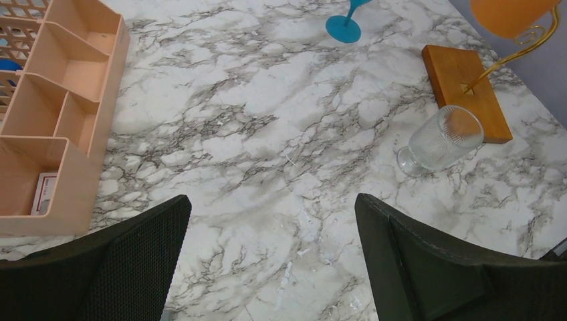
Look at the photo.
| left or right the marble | left |
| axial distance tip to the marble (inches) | 10.7 |
